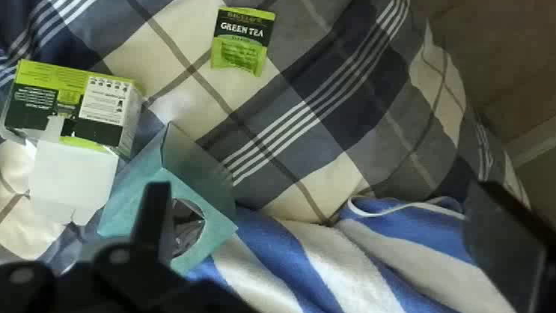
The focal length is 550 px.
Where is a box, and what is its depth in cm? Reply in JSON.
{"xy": [72, 107], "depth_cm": 60.1}
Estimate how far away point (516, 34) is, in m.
1.43
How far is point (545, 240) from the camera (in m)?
0.13
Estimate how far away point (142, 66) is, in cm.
66.0
